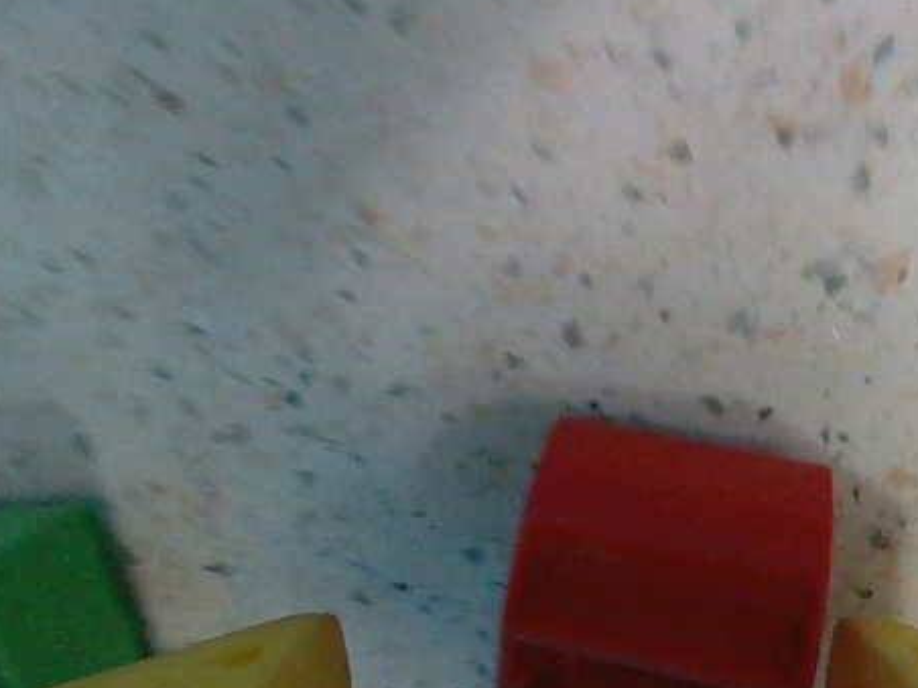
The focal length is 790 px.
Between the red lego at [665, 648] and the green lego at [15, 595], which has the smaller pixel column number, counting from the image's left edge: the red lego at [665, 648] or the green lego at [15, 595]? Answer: the green lego
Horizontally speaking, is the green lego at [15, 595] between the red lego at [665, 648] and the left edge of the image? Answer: yes
